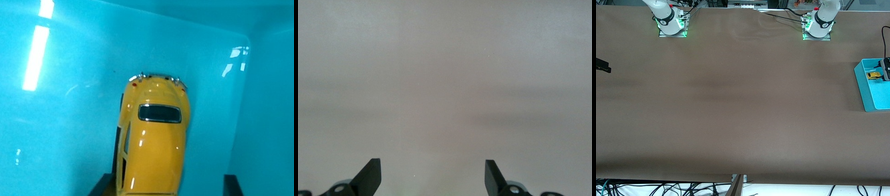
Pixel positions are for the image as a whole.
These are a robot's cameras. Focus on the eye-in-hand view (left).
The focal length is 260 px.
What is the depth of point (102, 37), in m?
0.165
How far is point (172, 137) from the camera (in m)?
0.153
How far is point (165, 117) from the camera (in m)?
0.151
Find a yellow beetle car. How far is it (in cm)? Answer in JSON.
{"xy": [152, 155], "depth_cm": 15.0}
